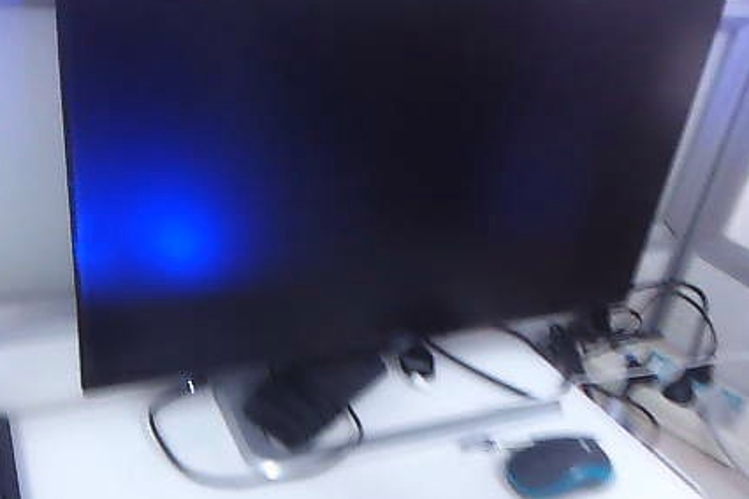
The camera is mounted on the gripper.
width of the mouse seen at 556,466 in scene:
0.050 meters
